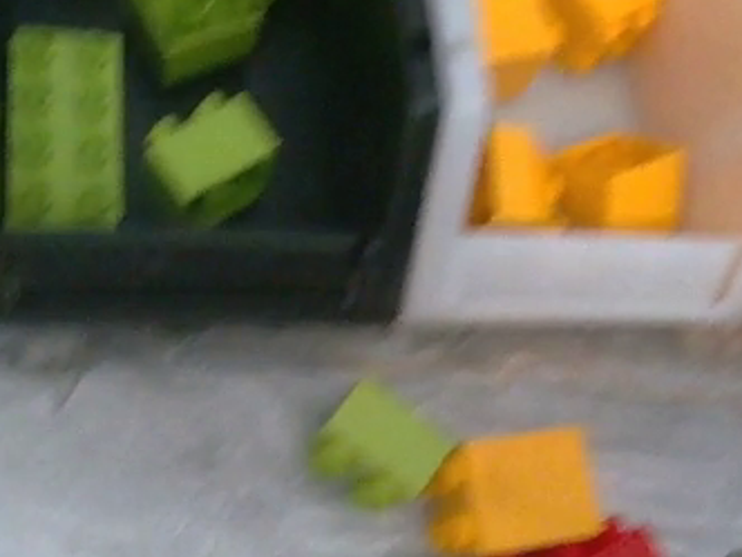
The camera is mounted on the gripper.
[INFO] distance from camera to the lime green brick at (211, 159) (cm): 25
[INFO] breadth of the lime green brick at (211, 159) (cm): 4
